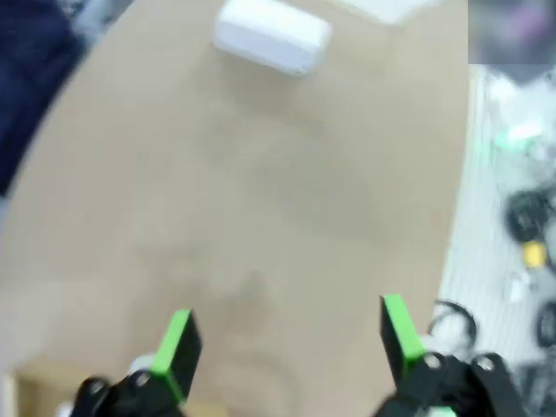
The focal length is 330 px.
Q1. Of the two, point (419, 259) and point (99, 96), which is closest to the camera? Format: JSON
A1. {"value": "point (99, 96)"}

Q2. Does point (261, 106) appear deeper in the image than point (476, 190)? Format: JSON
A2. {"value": false}

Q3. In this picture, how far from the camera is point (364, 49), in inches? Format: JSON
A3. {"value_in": 19.1}

